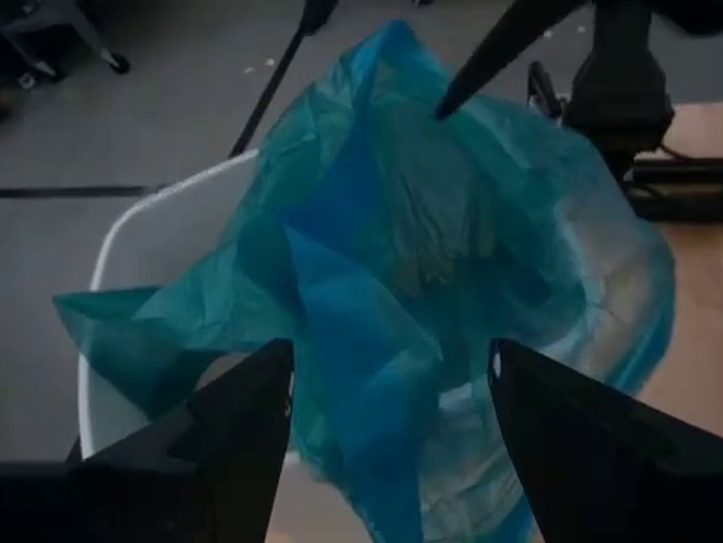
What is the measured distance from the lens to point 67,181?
7.694 ft

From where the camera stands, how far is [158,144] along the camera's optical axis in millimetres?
2309

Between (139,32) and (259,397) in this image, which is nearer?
(259,397)

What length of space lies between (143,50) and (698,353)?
133.55 inches

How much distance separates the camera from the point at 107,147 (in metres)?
2.43

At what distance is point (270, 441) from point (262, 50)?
2.81 m

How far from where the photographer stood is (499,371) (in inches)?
4.01

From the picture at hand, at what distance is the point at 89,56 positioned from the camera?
3210 millimetres

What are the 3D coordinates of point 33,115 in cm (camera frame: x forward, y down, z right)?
(290.2, -94.4, -198.4)

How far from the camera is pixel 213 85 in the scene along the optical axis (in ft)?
8.19

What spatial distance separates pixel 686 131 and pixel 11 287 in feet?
7.62

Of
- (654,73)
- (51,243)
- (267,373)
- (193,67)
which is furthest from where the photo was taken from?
(193,67)

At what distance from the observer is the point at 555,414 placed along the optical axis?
0.261 ft

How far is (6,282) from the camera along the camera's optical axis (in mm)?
2012

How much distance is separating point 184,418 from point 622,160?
513mm

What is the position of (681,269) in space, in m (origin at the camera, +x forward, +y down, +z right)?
(0.474, -0.002, 0.311)

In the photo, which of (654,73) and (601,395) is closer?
(601,395)
